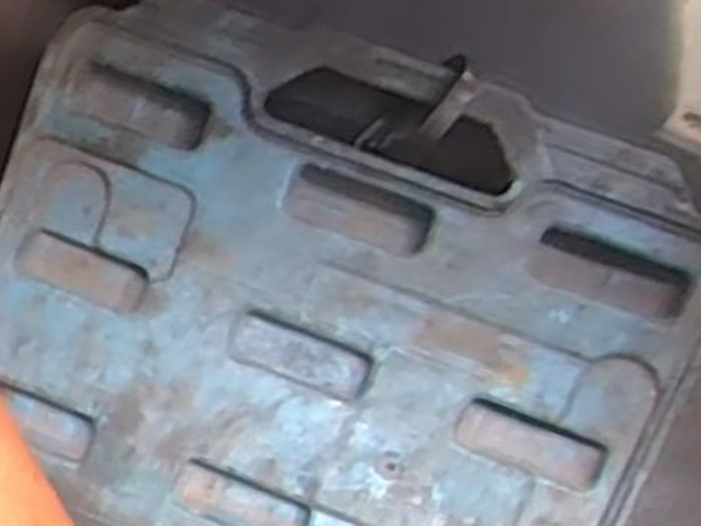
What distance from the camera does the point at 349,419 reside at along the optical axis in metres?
0.373

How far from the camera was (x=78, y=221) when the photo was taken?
1.252ft

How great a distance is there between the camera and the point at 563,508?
0.375 meters

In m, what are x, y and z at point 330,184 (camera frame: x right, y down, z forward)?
(-0.008, -0.028, 0.389)

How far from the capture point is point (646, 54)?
0.363m

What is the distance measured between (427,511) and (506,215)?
105 mm

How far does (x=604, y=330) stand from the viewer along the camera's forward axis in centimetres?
37.1

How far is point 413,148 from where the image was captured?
37.6 cm

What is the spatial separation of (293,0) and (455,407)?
15.0cm

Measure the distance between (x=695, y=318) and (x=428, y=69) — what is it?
4.73 inches

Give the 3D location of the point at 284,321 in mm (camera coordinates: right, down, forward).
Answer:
(-24, 21, 376)

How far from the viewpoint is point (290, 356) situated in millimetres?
388

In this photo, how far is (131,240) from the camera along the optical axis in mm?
378

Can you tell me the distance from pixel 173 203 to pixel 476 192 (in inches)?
4.09

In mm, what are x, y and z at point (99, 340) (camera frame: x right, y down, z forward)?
(-91, 28, 374)

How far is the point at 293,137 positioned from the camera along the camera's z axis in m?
0.371

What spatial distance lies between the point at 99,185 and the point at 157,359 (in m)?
0.067

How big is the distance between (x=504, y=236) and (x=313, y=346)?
0.076 metres
